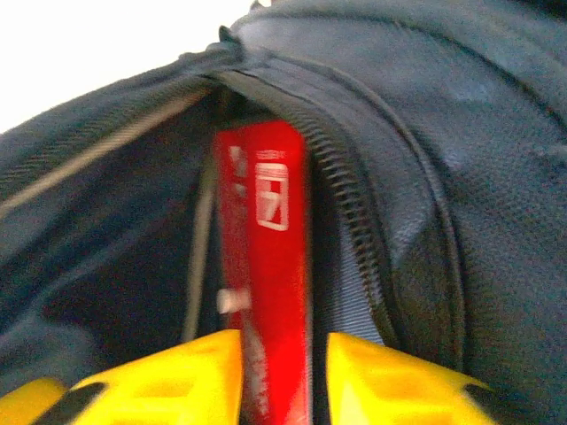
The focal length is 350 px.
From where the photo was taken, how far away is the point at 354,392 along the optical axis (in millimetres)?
62

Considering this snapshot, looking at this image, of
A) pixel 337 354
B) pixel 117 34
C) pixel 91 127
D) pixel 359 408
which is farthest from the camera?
pixel 117 34

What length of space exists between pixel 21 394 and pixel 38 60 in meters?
0.44

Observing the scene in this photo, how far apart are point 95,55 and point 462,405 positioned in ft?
1.62

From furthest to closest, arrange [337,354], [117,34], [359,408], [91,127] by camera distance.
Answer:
[117,34] > [91,127] > [337,354] > [359,408]

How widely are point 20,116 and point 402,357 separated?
0.58 m

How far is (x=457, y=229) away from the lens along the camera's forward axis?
76 mm

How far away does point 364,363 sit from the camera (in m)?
0.07

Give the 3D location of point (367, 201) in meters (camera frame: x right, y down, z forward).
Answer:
(0.020, -0.003, 0.082)

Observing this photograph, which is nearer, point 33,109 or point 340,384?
point 340,384

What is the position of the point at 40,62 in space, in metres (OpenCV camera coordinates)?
(-0.287, -0.181, 0.408)

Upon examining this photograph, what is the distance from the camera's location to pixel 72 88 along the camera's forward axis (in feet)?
1.48

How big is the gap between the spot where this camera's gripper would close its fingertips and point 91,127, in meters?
0.08

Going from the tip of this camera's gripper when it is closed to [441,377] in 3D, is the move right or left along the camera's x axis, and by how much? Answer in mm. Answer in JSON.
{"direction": "right", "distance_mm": 30}

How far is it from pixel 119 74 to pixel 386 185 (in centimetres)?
47.0

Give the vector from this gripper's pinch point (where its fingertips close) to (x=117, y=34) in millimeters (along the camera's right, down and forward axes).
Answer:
(-192, -246, 306)

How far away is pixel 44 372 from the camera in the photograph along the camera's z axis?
0.373 ft

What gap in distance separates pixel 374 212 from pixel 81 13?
1.417ft

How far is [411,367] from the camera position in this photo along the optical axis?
2.78 inches

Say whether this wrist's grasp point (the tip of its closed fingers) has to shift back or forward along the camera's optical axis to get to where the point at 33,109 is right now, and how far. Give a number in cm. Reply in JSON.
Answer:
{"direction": "forward", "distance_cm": 37.2}

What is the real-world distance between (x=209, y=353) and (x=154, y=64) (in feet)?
1.50

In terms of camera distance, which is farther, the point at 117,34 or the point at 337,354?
the point at 117,34

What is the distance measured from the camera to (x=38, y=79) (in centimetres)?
42.8

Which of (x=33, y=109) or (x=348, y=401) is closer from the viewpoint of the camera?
(x=348, y=401)

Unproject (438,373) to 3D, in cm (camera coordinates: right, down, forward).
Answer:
(3.0, 3.1, 6.8)

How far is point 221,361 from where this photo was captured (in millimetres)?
73

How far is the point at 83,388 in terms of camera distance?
0.06 meters
